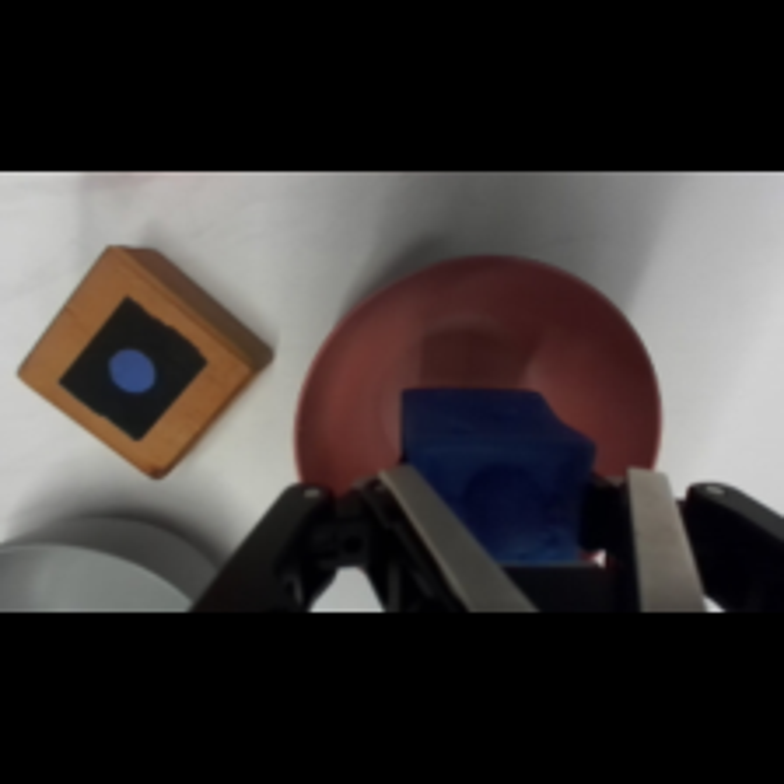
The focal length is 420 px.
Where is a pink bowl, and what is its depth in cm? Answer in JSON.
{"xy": [488, 323], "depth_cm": 24.0}
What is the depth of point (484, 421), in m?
0.135
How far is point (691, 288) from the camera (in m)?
0.245
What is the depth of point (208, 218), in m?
0.229
